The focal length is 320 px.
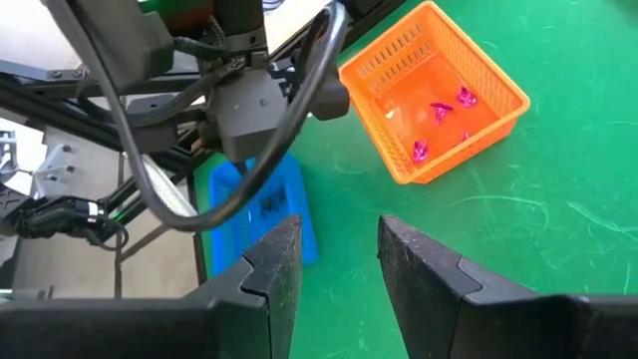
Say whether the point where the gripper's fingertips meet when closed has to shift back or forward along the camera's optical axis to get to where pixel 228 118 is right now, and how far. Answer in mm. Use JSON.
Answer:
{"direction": "forward", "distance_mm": 112}

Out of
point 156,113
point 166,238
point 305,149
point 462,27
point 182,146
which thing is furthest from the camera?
point 166,238

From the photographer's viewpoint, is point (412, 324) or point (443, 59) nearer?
point (412, 324)

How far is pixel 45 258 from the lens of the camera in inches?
106.44

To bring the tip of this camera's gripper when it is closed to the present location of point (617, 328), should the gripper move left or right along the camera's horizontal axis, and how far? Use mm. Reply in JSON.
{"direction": "right", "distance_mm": 22}

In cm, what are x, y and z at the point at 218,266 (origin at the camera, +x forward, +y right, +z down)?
(34.6, -10.5, 9.4)

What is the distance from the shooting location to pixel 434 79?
33.8 centimetres

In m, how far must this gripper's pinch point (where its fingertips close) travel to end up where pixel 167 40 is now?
0.140

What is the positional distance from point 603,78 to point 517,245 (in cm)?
15.3

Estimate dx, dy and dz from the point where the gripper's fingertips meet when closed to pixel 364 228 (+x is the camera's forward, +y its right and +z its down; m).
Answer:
(0.223, 0.038, 0.032)

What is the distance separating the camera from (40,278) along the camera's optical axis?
263.3 centimetres

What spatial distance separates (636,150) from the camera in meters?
0.234

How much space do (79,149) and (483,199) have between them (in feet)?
11.812

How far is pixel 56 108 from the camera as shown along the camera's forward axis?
369 mm

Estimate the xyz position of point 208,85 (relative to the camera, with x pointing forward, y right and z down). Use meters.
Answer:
(0.237, -0.079, -0.069)

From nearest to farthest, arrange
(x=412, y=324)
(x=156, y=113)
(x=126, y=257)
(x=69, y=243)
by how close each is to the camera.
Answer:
(x=412, y=324)
(x=156, y=113)
(x=126, y=257)
(x=69, y=243)

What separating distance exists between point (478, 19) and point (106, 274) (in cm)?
248.0

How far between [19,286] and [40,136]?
140.8cm

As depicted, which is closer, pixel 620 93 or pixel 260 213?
pixel 620 93

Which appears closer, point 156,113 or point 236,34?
point 236,34

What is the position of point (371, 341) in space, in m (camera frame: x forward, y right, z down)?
(0.293, 0.049, 0.147)

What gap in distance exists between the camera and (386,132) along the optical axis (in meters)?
0.334

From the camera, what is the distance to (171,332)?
34mm

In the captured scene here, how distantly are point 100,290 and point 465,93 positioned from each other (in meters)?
2.479

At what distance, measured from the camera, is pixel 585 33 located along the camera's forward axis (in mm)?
277

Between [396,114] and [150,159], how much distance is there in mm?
352

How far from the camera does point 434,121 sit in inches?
12.76
